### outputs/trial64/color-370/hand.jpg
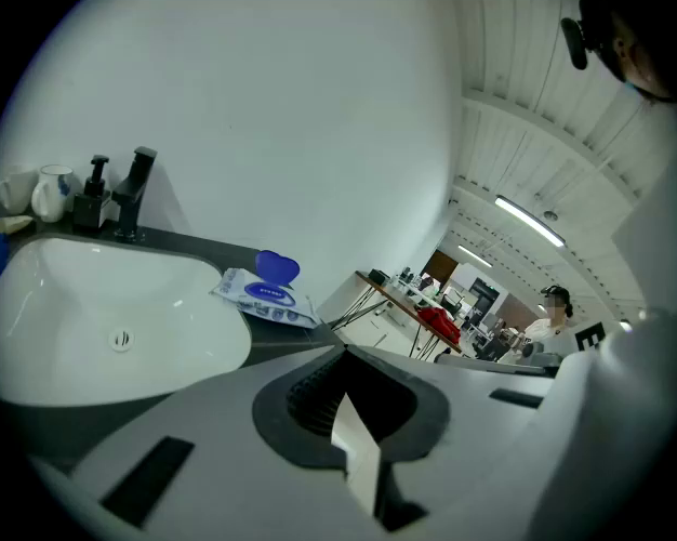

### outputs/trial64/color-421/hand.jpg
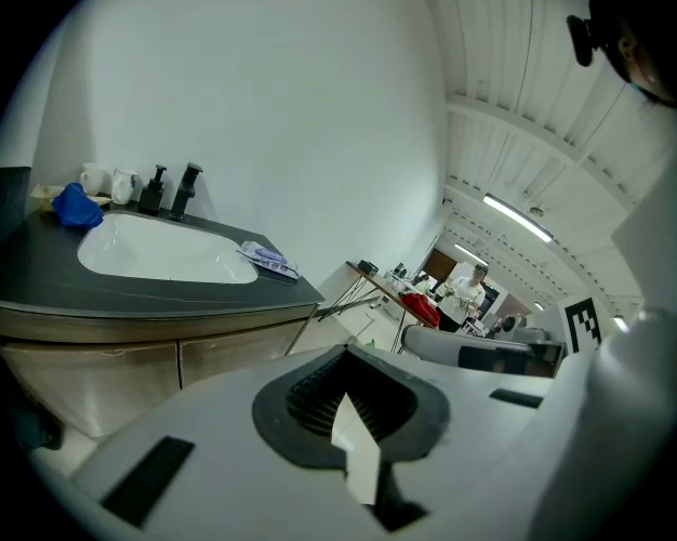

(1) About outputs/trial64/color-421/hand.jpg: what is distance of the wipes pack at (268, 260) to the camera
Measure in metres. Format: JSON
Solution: {"value_m": 0.498}
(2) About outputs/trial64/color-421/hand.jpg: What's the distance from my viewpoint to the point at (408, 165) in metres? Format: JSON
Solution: {"value_m": 1.401}
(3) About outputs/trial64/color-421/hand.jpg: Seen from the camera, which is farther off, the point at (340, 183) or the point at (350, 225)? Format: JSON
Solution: {"value": "point at (350, 225)"}
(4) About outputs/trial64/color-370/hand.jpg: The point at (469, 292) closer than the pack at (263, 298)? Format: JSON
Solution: {"value": false}
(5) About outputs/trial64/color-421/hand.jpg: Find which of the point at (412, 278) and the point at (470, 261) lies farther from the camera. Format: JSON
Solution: {"value": "point at (470, 261)"}
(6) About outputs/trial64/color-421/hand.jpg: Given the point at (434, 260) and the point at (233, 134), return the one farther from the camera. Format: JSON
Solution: {"value": "point at (434, 260)"}
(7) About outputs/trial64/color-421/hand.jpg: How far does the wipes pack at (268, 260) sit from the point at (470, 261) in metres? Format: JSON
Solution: {"value_m": 5.911}
